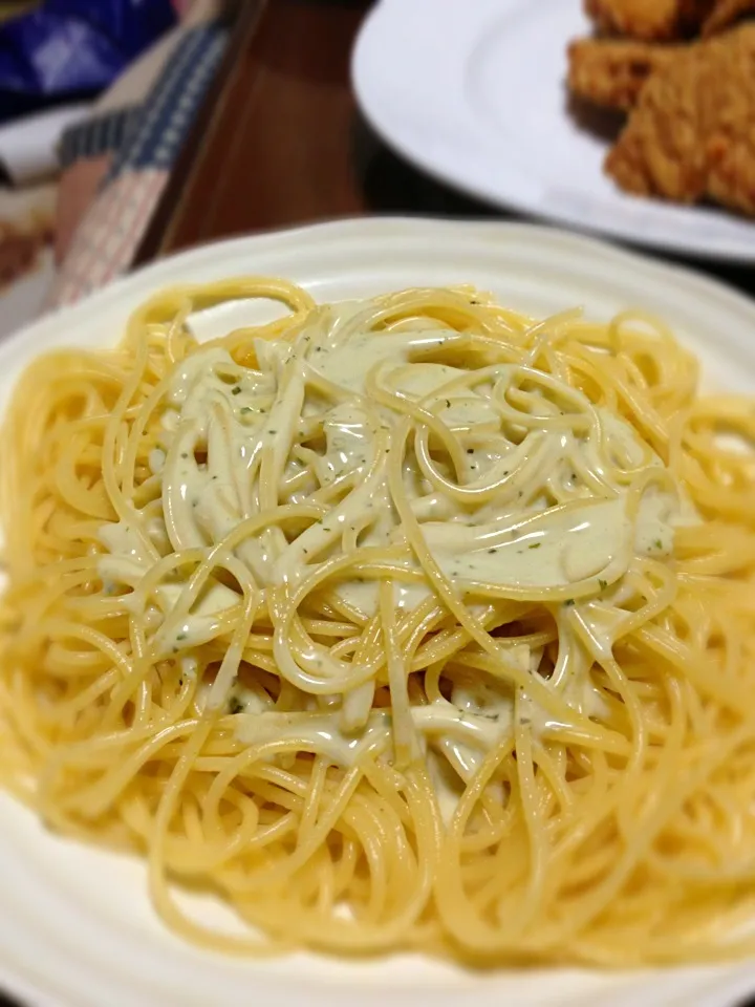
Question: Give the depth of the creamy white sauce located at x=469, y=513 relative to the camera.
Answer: about 0.300 meters

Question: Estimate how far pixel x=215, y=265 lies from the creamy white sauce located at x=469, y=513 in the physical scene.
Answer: about 0.119 meters

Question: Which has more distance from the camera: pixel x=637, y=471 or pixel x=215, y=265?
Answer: pixel x=215, y=265

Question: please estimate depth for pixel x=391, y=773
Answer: about 0.282 meters

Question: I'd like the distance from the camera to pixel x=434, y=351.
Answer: about 0.326 meters

